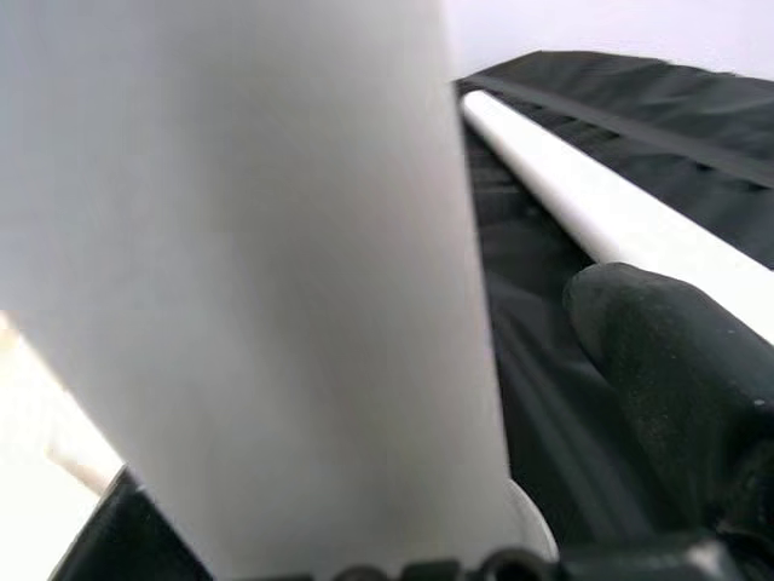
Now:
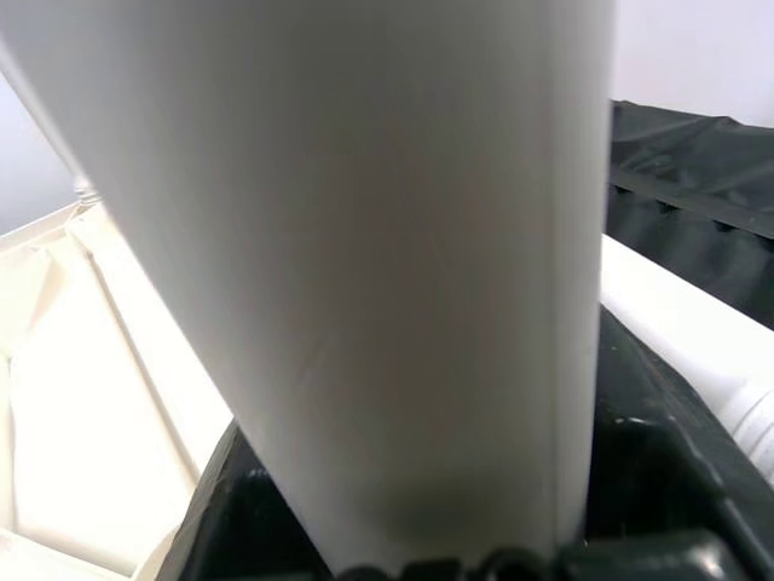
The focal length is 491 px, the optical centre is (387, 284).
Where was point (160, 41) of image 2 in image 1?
out of view
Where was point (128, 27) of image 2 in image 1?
out of view
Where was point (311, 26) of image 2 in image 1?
out of view
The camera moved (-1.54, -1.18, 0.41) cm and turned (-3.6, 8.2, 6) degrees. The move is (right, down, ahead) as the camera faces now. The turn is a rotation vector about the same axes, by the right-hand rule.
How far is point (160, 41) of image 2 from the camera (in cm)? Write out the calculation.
In image 1: out of view, so can't triangulate
Depth ≈ 4.5 cm
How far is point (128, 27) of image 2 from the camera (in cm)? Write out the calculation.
In image 1: out of view, so can't triangulate
Depth ≈ 4.5 cm
